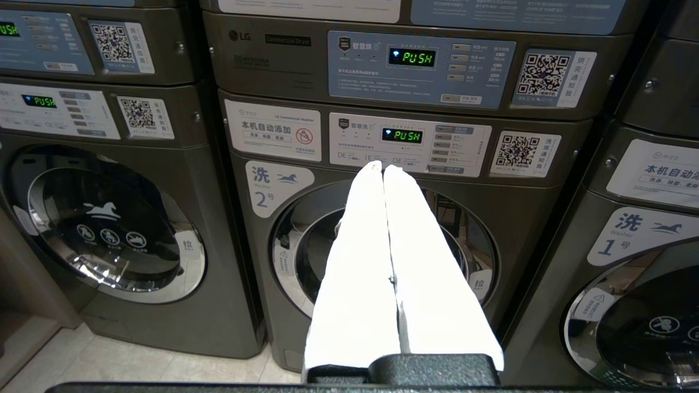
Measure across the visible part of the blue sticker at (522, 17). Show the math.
Physical span ≈ 28.2 cm
Edge pixels: (411, 17), (618, 17)
Span in pixels = 618 - 411 = 207 px
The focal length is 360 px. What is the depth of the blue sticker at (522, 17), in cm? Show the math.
Depth = focal length * physical span / span in pixels = 360 * 28.2 / 207 = 49.0 cm
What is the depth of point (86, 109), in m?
0.712
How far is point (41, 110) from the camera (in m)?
0.729
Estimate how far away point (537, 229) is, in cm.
73.7
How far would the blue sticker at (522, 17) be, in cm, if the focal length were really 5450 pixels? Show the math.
Depth = focal length * physical span / span in pixels = 5450 * 28.2 / 207 = 742.5 cm
